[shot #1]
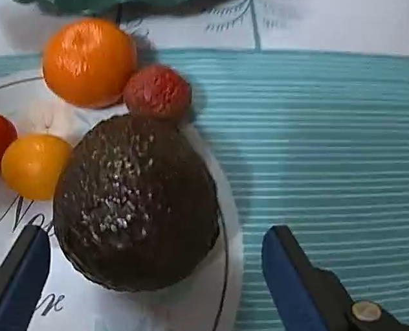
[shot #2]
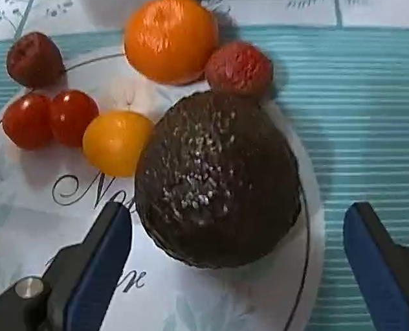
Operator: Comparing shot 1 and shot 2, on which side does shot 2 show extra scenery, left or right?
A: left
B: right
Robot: A
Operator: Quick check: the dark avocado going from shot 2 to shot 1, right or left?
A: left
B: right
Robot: A
